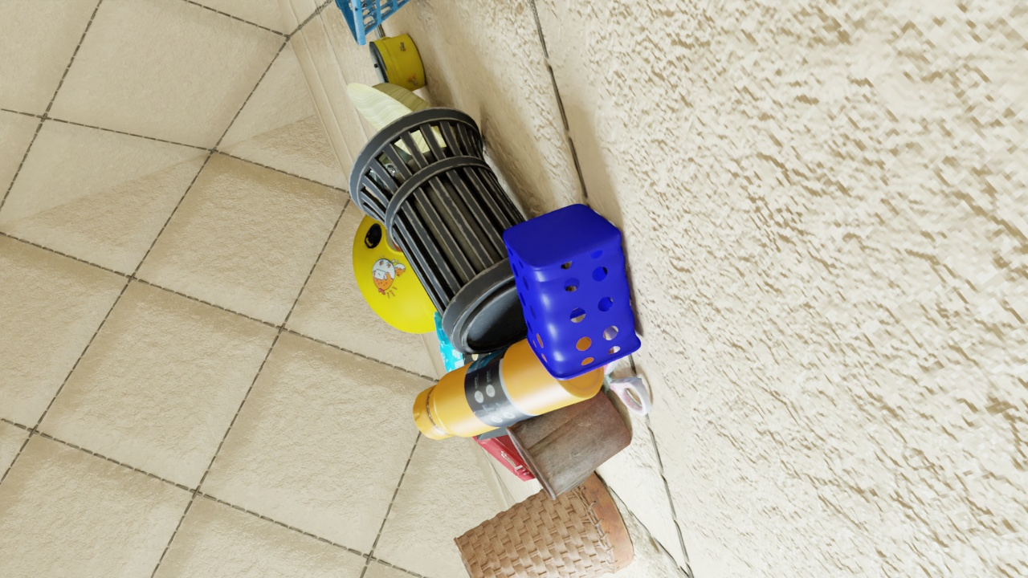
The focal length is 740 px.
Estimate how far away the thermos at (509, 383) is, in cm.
77.1
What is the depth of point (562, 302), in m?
0.582
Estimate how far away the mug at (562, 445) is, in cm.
79.7
